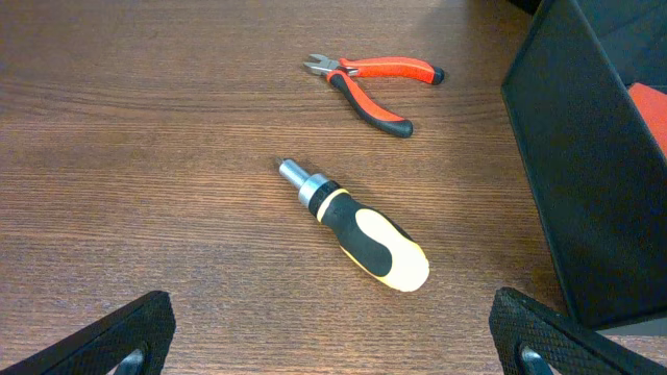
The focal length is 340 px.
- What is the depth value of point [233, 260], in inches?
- 8.0 inches.
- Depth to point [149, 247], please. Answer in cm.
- 20.8 centimeters.
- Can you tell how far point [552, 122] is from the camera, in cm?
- 20.3 centimeters.
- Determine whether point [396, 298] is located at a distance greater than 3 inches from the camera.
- Yes.
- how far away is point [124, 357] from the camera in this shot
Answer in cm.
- 7.4 centimeters.
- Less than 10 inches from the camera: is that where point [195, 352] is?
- Yes.
